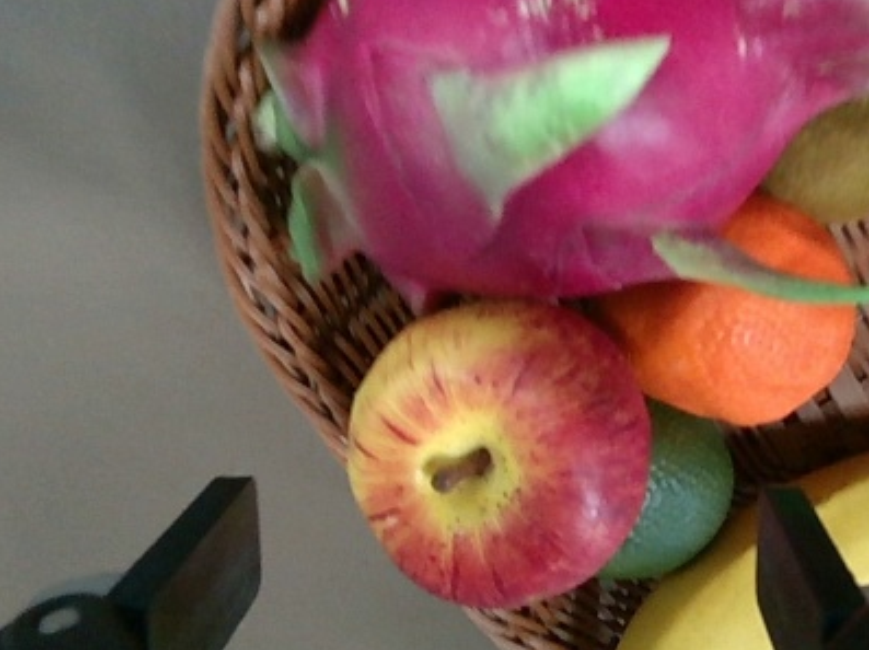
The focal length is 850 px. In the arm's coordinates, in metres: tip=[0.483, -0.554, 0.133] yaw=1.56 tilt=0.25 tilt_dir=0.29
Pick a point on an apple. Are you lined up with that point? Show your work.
Apple: pixel (502, 449)
Going straight down, the gripper lands at: (507, 471)
Error right in the picture ≈ -0.001 m
Error up in the picture ≈ 0.003 m
Picture right, in the arm's axes = (cos(yaw), sin(yaw)) = (cos(1.56), sin(1.56)) = (0.011, 1.000)
Picture up, in the arm's axes = (-sin(yaw), cos(yaw)) = (-1.000, 0.011)
Move = error right * picture right + error up * picture up = -0.001 * (0.011, 1.000) + 0.003 * (-1.000, 0.011) = (-0.003, -0.001) m
New position = tip + move = (0.483, -0.554) + (-0.003, -0.001) = (0.480, -0.555) m
Length of the move = sqrt((-0.003)^2 + (-0.001)^2) = 0.003 m
Lined up (within 0.02 m)? 0.003 < 0.02, so yes
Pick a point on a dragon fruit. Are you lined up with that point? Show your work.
Dragon fruit: pixel (578, 106)
Going straight down, the gripper lands at: (507, 471)
Error right in the picture ≈ 0.015 m
Error up in the picture ≈ 0.083 m
Picture right, in the arm's axes = (cos(yaw), sin(yaw)) = (cos(1.56), sin(1.56)) = (0.011, 1.000)
Picture up, in the arm's axes = (-sin(yaw), cos(yaw)) = (-1.000, 0.011)
Move = error right * picture right + error up * picture up = 0.015 * (0.011, 1.000) + 0.083 * (-1.000, 0.011) = (-0.083, 0.016) m
New position = tip + move = (0.483, -0.554) + (-0.083, 0.016) = (0.400, -0.538) m
Length of the move = sqrt((-0.083)^2 + 0.016^2) = 0.085 m
Lined up (within 0.02 m)? 0.085 >= 0.02, so no
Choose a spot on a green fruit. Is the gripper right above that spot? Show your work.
Green fruit: pixel (677, 500)
Going straight down, the gripper lands at: (507, 471)
Error right in the picture ≈ 0.050 m
Error up in the picture ≈ -0.051 m
Picture right, in the arm's axes = (cos(yaw), sin(yaw)) = (cos(1.56), sin(1.56)) = (0.011, 1.000)
Picture up, in the arm's axes = (-sin(yaw), cos(yaw)) = (-1.000, 0.011)
Move = error right * picture right + error up * picture up = 0.050 * (0.011, 1.000) + (-0.051) * (-1.000, 0.011) = (0.052, 0.049) m
New position = tip + move = (0.483, -0.554) + (0.052, 0.049) = (0.535, -0.505) m
Length of the move = sqrt(0.052^2 + 0.049^2) = 0.071 m
Lined up (within 0.02 m)? 0.071 >= 0.02, so no
